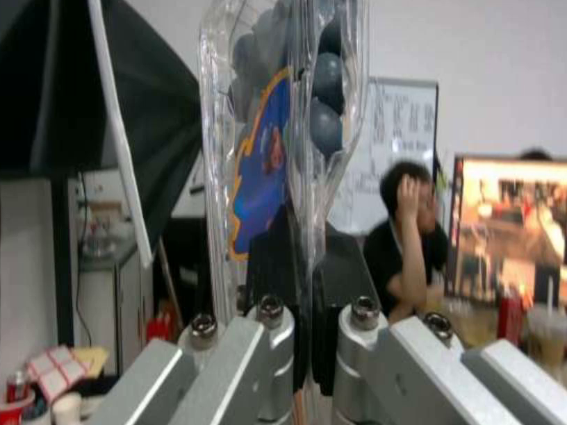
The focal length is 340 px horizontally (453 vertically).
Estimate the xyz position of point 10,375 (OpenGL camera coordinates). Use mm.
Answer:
(-779, -350, -921)

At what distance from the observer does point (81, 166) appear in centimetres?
104.0

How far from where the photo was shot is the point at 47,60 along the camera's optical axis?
84.3cm

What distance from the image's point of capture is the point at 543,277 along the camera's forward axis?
3.775 ft

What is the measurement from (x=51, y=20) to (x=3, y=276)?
0.54 m

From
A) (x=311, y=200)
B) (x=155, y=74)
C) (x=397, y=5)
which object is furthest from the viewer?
(x=397, y=5)

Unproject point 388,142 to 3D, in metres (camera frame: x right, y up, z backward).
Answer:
(0.809, 0.409, -2.645)

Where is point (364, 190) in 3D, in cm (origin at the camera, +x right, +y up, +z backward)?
(63.9, 12.9, -270.0)

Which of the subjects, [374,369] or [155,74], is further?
[155,74]

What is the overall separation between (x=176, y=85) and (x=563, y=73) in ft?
9.50

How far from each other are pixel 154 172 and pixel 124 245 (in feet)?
2.68

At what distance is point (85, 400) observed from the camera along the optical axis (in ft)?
3.26

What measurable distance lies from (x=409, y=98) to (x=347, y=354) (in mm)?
2767

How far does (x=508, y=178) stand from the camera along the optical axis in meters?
1.13

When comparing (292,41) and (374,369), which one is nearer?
(374,369)

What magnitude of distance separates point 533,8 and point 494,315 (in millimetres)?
2249

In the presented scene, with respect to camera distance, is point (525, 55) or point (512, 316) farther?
point (525, 55)

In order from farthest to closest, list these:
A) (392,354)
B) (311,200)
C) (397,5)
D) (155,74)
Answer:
(397,5)
(155,74)
(311,200)
(392,354)

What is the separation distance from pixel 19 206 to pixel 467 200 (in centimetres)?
139.4

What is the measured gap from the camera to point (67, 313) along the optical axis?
117.2 cm

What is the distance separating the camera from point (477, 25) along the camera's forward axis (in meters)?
2.56

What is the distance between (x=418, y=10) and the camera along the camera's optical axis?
8.358 ft

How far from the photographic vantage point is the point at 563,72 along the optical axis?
2.60 metres
